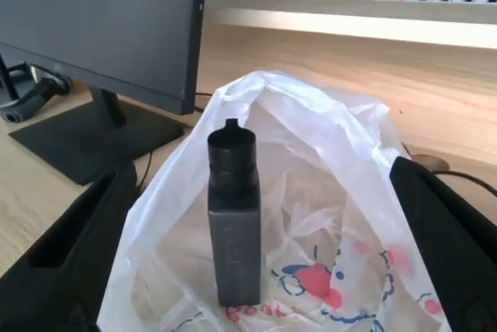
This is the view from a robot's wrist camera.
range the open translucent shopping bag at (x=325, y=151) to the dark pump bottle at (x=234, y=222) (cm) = 12.0
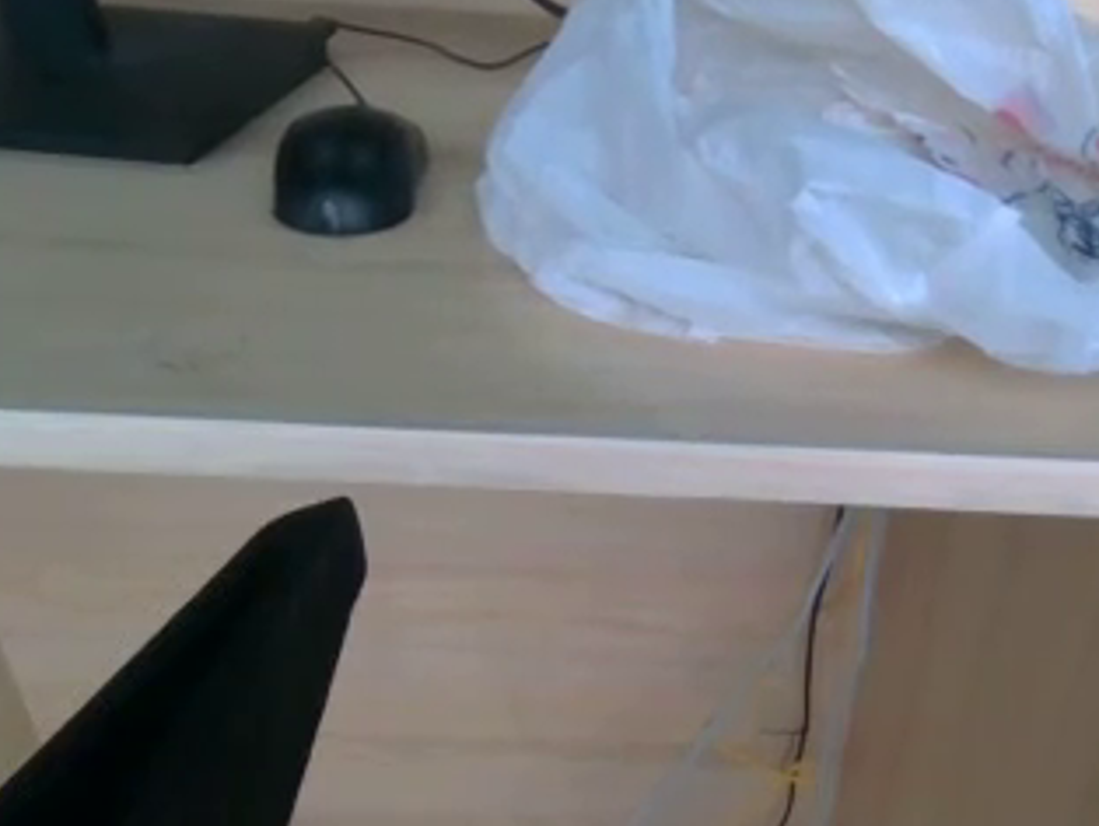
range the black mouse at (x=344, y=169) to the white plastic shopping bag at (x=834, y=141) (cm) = 20.2
